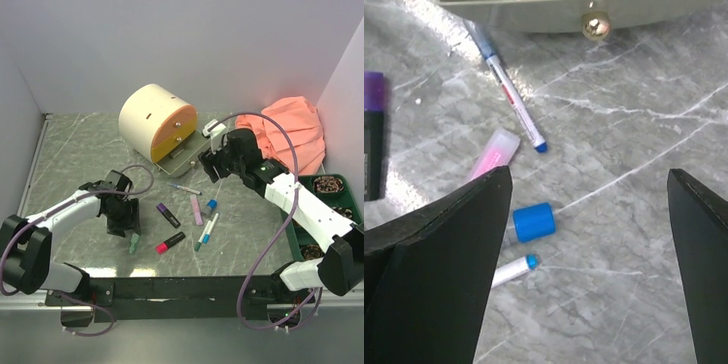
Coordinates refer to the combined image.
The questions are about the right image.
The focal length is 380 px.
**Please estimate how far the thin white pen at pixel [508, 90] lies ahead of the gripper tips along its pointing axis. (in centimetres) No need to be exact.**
15 cm

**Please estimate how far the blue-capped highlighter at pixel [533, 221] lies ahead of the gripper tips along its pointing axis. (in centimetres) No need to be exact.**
6 cm

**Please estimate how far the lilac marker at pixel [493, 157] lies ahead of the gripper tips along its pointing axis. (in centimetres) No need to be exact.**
10 cm

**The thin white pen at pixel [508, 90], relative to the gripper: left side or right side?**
left

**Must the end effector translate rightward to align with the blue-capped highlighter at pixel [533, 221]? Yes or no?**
no

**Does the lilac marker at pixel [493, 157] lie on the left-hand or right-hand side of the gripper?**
left

